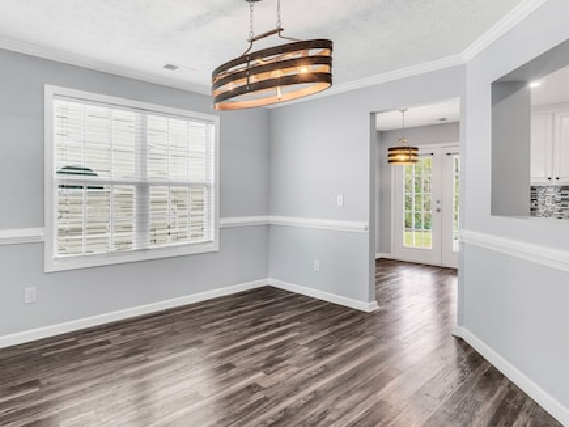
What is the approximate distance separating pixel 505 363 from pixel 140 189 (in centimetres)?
380

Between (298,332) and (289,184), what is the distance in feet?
6.95

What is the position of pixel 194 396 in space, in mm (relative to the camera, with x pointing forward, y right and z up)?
(2583, -580, -1200)

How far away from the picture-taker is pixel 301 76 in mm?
1991

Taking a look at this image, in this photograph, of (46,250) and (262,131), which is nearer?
(46,250)

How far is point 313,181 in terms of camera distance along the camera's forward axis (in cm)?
478

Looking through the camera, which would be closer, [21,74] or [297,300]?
[21,74]

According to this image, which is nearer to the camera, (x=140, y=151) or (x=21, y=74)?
(x=21, y=74)

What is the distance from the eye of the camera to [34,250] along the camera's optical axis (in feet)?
11.7

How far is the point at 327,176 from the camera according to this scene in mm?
4607

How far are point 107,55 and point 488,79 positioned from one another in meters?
3.41

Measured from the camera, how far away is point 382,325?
148 inches

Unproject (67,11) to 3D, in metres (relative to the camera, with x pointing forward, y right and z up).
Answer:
(2.71, -1.52, 1.43)

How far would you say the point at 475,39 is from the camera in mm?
2862

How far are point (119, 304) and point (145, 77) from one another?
7.97 feet

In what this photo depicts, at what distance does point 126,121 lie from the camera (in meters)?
4.06

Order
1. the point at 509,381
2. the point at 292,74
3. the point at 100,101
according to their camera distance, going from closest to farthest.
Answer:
the point at 292,74 < the point at 509,381 < the point at 100,101

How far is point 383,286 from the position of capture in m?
5.28

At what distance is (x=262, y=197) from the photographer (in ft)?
17.4

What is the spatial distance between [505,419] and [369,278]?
2143 mm

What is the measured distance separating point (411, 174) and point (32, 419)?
20.8 ft

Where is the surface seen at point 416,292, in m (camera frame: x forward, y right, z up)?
(4.90, 1.79, -1.06)

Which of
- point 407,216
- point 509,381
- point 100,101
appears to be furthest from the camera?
point 407,216
